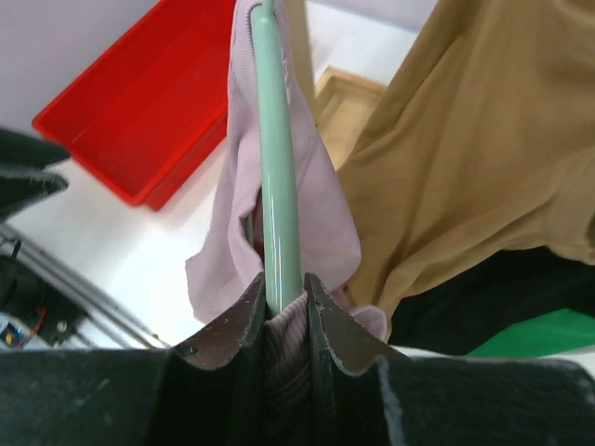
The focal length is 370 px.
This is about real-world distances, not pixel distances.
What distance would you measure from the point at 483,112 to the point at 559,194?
115mm

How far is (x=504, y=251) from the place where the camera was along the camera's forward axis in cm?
37.2

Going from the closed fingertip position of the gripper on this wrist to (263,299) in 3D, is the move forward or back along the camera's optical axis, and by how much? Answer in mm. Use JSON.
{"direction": "back", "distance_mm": 39}

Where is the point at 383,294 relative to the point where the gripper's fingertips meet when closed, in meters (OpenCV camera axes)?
(0.111, 0.065, 0.306)

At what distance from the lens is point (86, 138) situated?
2.314ft

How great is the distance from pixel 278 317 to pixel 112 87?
758mm

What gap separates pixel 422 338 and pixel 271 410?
419 mm

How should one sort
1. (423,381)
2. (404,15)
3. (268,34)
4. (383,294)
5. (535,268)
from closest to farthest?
(423,381), (268,34), (535,268), (383,294), (404,15)

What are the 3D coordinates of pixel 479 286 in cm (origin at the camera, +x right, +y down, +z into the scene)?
(20.9, 7.0, 41.7)

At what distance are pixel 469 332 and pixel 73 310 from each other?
58.2cm

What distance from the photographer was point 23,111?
0.744 meters

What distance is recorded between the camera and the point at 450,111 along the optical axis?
34.1 centimetres

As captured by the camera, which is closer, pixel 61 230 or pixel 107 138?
pixel 61 230

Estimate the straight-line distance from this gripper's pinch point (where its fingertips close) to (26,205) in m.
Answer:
0.210

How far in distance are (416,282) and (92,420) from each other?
1.511ft

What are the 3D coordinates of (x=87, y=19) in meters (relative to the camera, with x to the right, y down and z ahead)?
(-0.446, -0.441, 0.766)

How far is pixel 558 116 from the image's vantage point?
0.232m

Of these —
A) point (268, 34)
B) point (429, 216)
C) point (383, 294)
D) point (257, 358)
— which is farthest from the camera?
point (383, 294)

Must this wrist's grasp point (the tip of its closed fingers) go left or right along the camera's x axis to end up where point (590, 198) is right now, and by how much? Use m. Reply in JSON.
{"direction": "right", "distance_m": 0.180}

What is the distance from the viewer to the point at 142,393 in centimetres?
3.1

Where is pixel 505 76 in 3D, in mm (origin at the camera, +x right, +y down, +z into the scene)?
(163, -117, 282)

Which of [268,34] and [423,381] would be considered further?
[268,34]

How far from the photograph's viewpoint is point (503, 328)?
0.417 metres

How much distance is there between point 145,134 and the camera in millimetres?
692

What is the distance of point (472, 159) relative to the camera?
337mm

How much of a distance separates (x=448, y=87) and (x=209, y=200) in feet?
1.357
